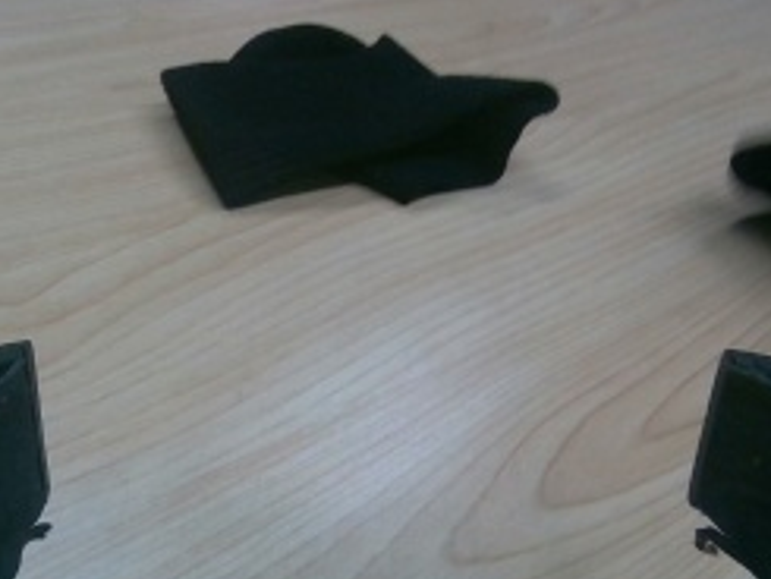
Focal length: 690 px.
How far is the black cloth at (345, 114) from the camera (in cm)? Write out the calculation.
Physical span ≈ 12.8 cm
Edge pixels: (178, 118), (549, 110)
Span in pixels = √((549 − 178)² + (118 − 110)²) = 371 px
Distance from the camera = focal length × physical span ÷ span in pixels = 690 × 12.8 ÷ 371 = 23.8 cm
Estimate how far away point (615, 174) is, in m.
0.270
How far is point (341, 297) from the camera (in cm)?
20.1
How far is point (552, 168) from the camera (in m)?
0.268
